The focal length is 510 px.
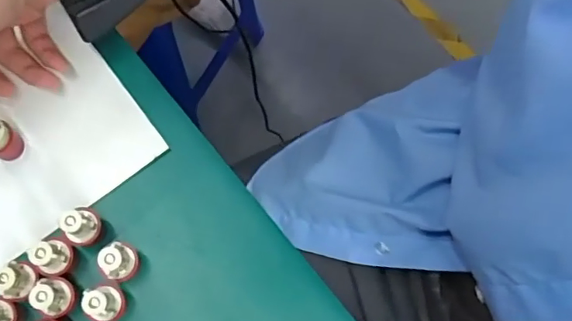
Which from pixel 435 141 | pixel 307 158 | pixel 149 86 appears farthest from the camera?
pixel 307 158

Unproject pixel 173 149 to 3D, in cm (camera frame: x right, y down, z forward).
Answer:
(-7.6, -0.7, 33.9)

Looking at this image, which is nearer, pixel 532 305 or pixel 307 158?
pixel 532 305

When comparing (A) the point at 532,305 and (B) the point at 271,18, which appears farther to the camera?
(B) the point at 271,18

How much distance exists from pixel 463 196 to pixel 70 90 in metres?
0.28

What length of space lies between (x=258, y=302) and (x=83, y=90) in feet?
0.62

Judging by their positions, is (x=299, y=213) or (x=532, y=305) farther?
(x=299, y=213)

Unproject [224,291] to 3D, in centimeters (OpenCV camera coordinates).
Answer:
(-3.9, 8.4, 32.1)

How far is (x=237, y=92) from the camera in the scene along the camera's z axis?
992mm

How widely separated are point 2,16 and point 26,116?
0.302ft

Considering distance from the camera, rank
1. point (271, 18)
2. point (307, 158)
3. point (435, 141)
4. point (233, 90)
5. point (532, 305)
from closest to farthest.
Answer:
point (532, 305) → point (435, 141) → point (307, 158) → point (233, 90) → point (271, 18)

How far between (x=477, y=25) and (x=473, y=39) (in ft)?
0.11

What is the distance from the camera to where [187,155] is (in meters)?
0.34

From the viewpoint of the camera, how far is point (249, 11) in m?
1.07

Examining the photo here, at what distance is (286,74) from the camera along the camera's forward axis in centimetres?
121.0

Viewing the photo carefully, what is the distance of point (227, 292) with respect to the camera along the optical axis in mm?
321

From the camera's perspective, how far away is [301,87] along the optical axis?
121.4 centimetres

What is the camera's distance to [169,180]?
0.33 metres

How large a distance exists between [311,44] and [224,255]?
3.360ft

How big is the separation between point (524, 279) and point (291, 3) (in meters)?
1.06

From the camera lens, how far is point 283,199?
1.489 feet

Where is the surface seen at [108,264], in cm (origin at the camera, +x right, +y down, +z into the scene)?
(-10.0, 5.9, 27.7)

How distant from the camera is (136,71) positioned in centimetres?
34.3
